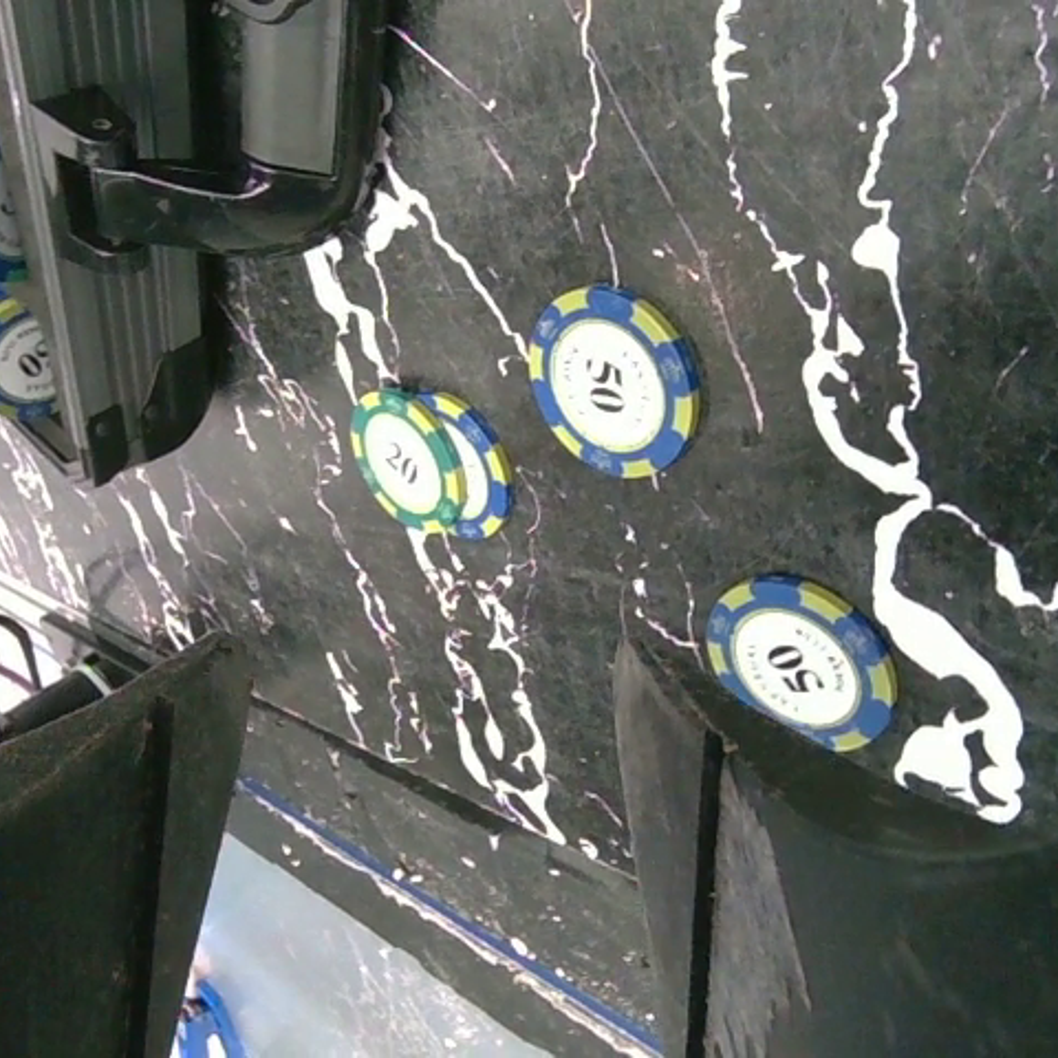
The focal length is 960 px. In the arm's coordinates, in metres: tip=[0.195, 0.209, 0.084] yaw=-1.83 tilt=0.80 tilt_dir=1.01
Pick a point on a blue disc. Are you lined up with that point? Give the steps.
Blue disc: at (801, 660)
Spot straight below the gripper: (685, 469)
Error right in the picture: about 0.033 m
Error up in the picture: about -0.030 m
Picture right, in the arm's axes = (cos(yaw), sin(yaw)) = (cos(-1.83), sin(-1.83)) = (-0.256, -0.967)
Picture up, in the arm's axes = (-sin(yaw), cos(yaw)) = (0.967, -0.256)
Move = error right * picture right + error up * picture up = 0.033 * (-0.256, -0.967) + (-0.030) * (0.967, -0.256) = (-0.037, -0.024) m
Goal = tip + move = (0.195, 0.209) + (-0.037, -0.024) = (0.158, 0.185) m
Length of the move = sqrt((-0.037)^2 + (-0.024)^2) = 0.044 m
Lined up (within 0.02 m)? 0.044 >= 0.02, so no
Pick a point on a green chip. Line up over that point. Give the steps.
Green chip: at (406, 457)
Spot straight below the gripper: (685, 469)
Error right in the picture: about -0.075 m
Error up in the picture: about -0.027 m
Picture right, in the arm's axes = (cos(yaw), sin(yaw)) = (cos(-1.83), sin(-1.83)) = (-0.256, -0.967)
Picture up, in the arm's axes = (-sin(yaw), cos(yaw)) = (0.967, -0.256)
Move = error right * picture right + error up * picture up = -0.075 * (-0.256, -0.967) + (-0.027) * (0.967, -0.256) = (-0.007, 0.079) m
Goal = tip + move = (0.195, 0.209) + (-0.007, 0.079) = (0.188, 0.288) m
Length of the move = sqrt((-0.007)^2 + 0.079^2) = 0.079 m
Already lined up (within 0.02 m)? 0.079 >= 0.02, so no
